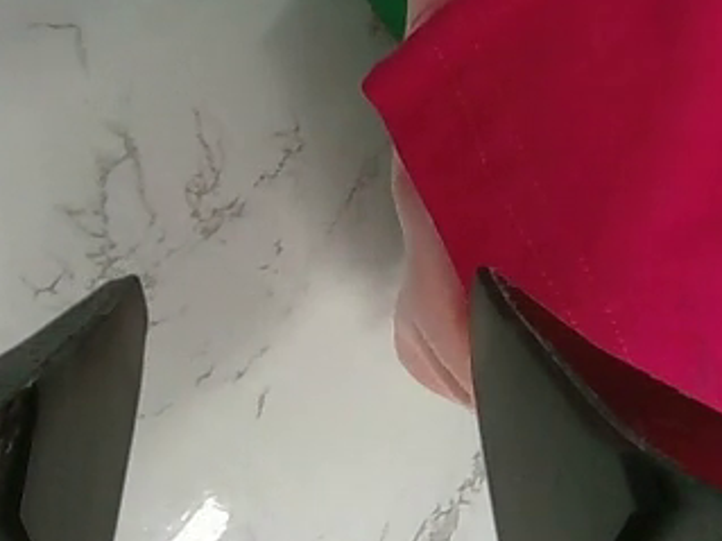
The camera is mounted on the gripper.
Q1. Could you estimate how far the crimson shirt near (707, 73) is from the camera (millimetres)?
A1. 166 mm.

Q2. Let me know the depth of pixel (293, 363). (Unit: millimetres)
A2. 258 mm.

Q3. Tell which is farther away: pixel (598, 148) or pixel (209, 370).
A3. Pixel (209, 370).

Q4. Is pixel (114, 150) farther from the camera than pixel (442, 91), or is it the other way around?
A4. Pixel (114, 150).

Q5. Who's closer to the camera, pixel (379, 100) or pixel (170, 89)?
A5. Pixel (379, 100).

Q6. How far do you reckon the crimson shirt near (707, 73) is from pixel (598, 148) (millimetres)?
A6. 25 mm.

